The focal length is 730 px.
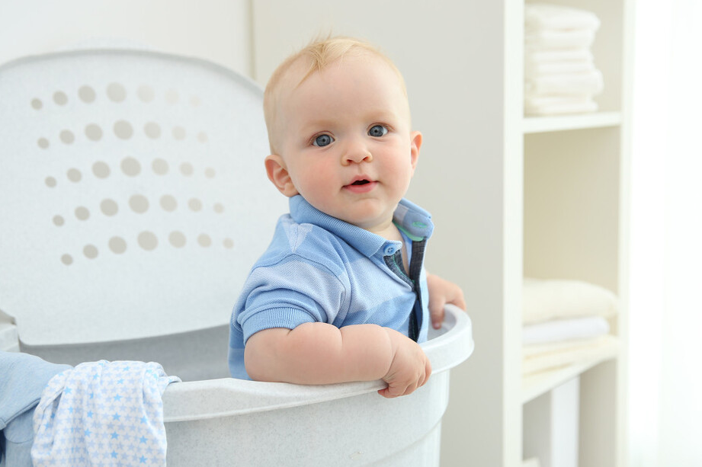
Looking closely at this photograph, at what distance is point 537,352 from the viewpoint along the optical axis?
112 centimetres

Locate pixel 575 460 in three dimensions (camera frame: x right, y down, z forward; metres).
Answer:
(0.38, 0.38, 1.24)

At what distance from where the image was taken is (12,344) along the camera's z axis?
0.82 meters

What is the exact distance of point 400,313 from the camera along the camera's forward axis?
0.75 m

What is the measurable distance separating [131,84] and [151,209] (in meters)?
0.17

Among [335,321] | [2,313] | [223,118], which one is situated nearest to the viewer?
[335,321]

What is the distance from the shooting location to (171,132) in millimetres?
1000

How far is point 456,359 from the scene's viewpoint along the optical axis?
2.22 feet

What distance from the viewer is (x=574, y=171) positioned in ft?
4.11

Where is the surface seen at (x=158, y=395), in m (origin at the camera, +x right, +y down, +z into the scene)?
(-0.14, 0.12, 0.53)

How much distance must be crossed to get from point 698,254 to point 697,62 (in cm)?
30

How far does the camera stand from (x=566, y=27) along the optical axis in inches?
43.6

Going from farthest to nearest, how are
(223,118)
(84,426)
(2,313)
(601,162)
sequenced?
(601,162) → (223,118) → (2,313) → (84,426)

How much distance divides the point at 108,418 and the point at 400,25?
0.70m

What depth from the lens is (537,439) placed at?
120 centimetres

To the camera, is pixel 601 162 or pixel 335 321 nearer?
pixel 335 321

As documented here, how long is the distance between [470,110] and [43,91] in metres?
0.54

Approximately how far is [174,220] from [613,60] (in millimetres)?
735

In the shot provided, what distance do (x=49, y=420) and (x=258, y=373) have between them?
0.17 metres

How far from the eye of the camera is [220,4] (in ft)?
3.87

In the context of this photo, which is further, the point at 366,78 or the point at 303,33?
the point at 303,33

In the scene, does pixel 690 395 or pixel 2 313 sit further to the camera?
pixel 690 395

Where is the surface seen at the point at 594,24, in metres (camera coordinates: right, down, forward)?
(0.37, -0.32, 1.15)
